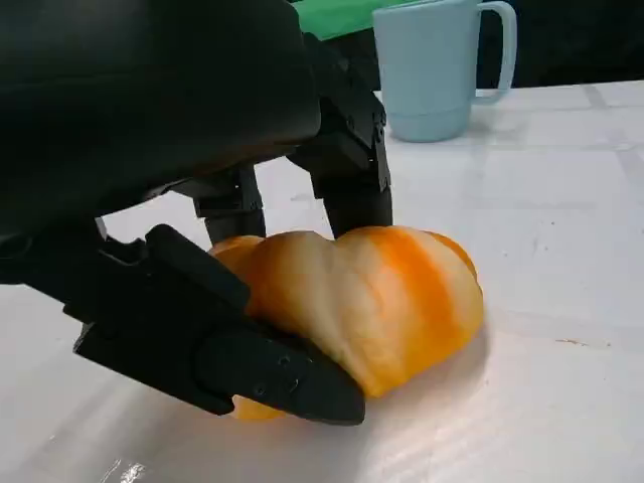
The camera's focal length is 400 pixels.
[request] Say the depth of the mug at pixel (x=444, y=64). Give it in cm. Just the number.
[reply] 29.7
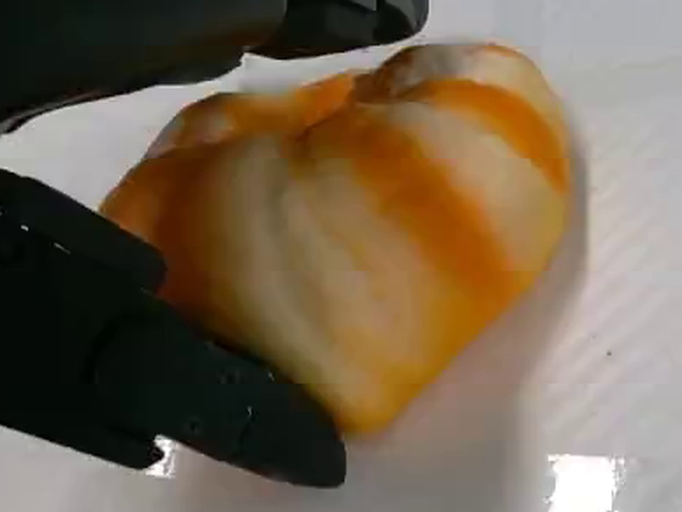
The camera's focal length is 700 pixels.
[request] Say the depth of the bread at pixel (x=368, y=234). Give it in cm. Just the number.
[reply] 12.7
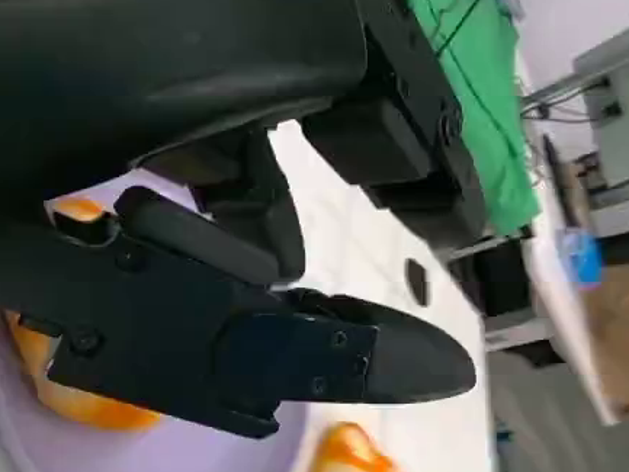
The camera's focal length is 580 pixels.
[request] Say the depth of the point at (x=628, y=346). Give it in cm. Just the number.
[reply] 116.3
